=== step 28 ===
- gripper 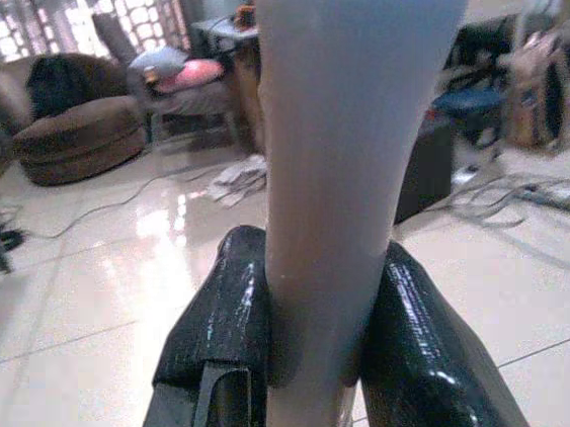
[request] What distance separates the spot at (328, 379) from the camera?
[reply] 3.0 inches
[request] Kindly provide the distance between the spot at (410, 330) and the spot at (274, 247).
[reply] 0.9 inches
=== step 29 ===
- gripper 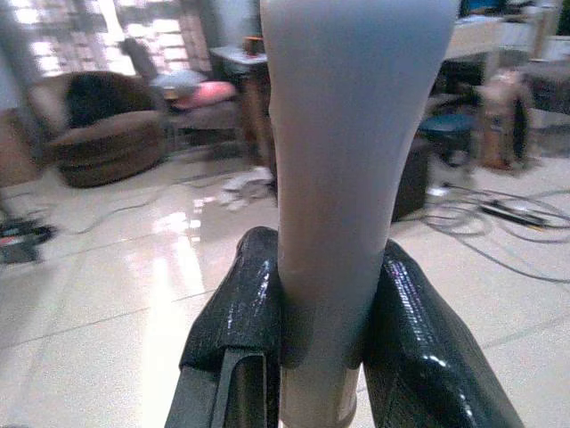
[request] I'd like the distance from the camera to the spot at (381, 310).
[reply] 2.7 inches
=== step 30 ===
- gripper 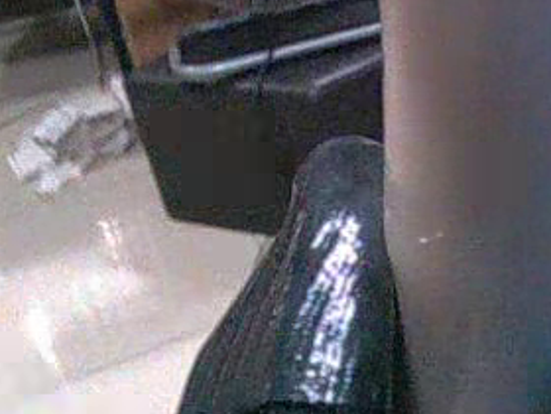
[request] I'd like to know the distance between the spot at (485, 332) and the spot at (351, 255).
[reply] 0.5 inches
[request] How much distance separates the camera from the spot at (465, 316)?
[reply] 2.5 inches
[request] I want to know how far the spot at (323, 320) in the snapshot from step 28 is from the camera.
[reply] 2.6 inches
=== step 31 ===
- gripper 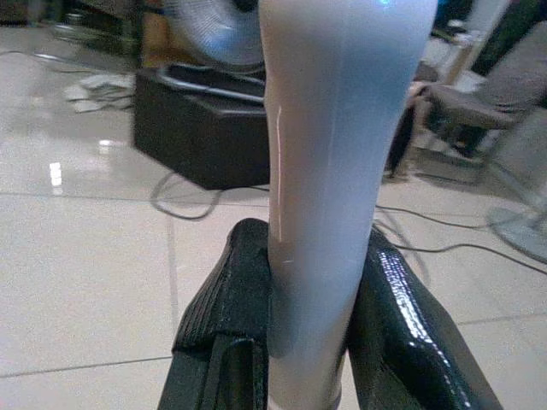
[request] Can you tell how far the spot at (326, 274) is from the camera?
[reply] 2.6 inches
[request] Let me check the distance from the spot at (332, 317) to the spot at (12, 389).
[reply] 29.5 inches
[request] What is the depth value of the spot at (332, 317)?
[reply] 2.8 inches
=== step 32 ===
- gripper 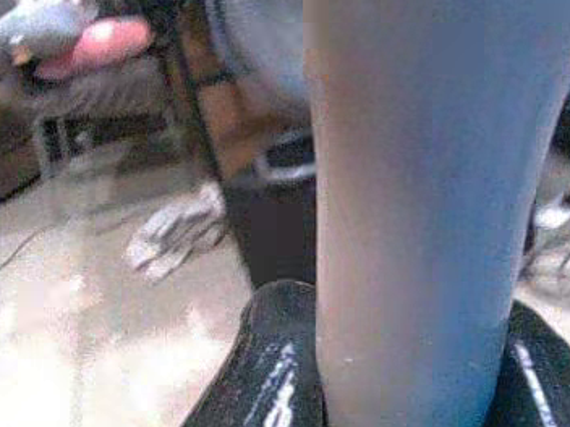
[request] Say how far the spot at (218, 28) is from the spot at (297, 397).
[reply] 39.8 inches
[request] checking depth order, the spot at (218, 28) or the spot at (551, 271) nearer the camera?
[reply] the spot at (218, 28)
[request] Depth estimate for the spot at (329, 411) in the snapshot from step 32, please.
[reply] 2.6 inches
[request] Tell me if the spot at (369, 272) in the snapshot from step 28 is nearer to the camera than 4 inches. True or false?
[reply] true
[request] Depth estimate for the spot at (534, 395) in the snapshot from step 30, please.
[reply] 2.7 inches
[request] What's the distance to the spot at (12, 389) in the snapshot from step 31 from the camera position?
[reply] 23.1 inches
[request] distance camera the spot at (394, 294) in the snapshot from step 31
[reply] 2.5 inches
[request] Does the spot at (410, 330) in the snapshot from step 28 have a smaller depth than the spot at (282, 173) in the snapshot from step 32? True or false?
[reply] true
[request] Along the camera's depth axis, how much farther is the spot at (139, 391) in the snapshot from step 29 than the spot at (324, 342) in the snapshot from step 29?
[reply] 32.6 inches
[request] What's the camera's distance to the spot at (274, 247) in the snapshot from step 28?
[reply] 2.5 inches
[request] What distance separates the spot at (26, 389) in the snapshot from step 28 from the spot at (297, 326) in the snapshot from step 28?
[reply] 45.8 inches
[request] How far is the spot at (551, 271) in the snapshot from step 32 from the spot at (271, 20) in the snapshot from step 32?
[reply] 26.4 inches
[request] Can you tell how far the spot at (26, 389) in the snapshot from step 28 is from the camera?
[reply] 38.1 inches
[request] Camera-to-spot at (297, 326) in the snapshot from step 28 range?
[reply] 2.7 inches
